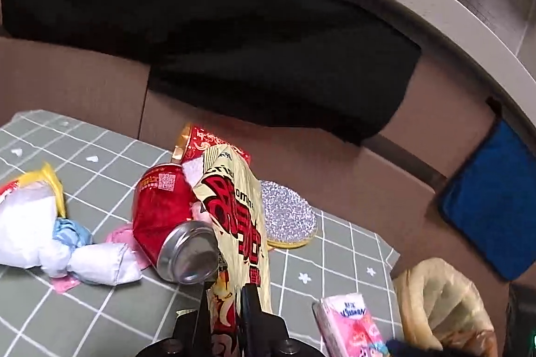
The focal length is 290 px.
Q: The red can located at 181,248 — how wide is it in reality in cm?
A: 4.8
Q: How far are the black cloth located at 233,39 and the red can located at 181,248 from each other in cm?
A: 24.1
Q: What depth does the camera see the red can located at 181,248 at in cm?
A: 20.1
